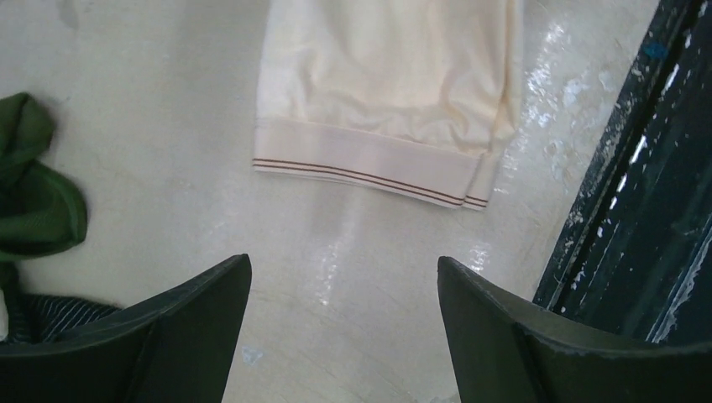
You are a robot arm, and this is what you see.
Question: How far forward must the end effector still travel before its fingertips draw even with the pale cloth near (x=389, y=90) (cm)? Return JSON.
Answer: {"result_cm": 13.6}

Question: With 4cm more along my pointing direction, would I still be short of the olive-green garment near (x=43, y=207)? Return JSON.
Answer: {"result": true}

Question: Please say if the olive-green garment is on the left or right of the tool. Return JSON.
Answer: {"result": "left"}

